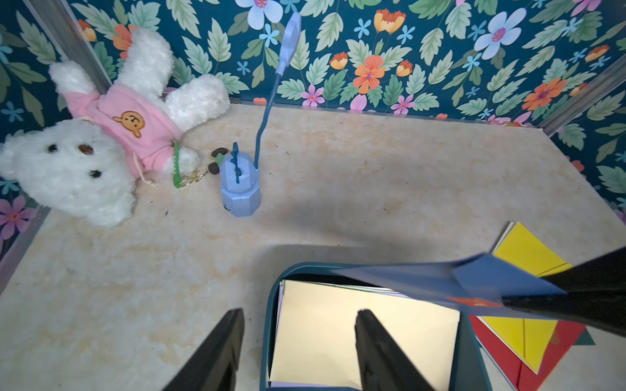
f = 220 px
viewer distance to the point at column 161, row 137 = 364 millimeters.
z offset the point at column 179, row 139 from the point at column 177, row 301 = 144 millimeters.
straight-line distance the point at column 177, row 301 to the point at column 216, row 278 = 53 millimeters.
